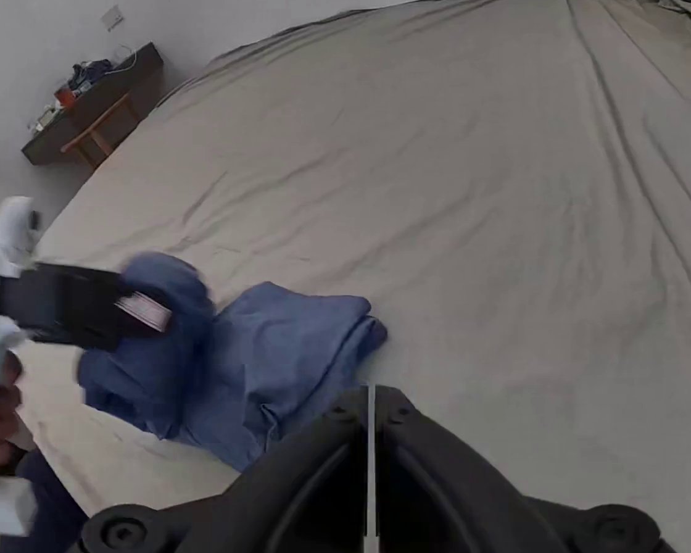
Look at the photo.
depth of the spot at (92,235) 679 millimetres
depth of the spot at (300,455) 74 millimetres
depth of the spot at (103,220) 701 millimetres
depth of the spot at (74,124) 1128 millimetres
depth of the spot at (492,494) 57 millimetres
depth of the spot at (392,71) 618 millimetres
